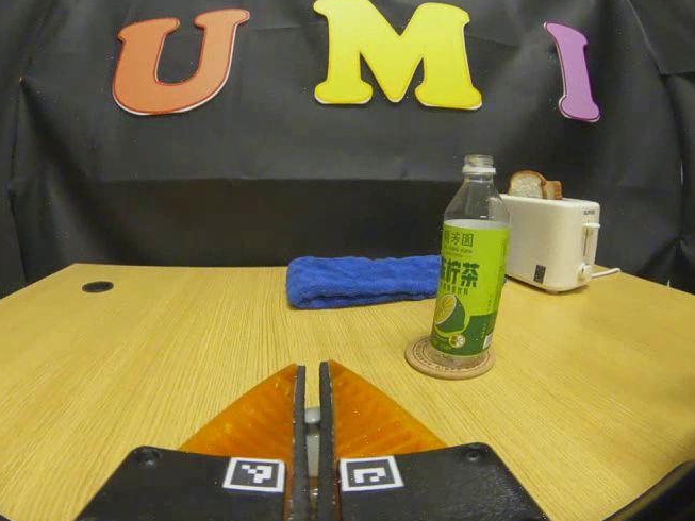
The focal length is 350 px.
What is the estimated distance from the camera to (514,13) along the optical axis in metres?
0.53

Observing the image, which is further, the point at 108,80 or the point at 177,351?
the point at 108,80

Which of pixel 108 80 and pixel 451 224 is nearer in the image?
pixel 451 224

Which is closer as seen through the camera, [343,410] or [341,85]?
[343,410]

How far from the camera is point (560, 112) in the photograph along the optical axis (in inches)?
22.92

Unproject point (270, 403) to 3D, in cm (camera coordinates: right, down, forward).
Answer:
(-2.7, 6.1, 11.4)

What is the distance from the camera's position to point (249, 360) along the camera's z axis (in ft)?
0.97

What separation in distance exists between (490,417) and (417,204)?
0.47 meters

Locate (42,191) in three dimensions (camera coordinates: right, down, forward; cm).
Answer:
(-69.0, -15.9, 52.6)

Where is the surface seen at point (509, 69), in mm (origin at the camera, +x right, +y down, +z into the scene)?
(366, -448, 563)

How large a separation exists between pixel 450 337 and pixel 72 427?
1.032ft

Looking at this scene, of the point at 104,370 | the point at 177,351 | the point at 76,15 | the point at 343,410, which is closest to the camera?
the point at 343,410

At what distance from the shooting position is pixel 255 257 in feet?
2.01

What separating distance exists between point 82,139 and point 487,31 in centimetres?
93.2

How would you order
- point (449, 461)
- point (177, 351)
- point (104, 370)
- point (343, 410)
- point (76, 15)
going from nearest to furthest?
point (449, 461) → point (343, 410) → point (104, 370) → point (177, 351) → point (76, 15)

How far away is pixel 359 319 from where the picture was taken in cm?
40.6

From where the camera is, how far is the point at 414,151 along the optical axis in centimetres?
59.2

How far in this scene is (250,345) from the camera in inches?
12.90

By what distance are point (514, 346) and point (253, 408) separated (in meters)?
0.31

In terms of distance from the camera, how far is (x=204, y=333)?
34.0 centimetres

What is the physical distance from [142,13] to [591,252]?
1083mm

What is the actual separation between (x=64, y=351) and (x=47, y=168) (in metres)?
0.58

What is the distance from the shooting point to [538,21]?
53.3cm
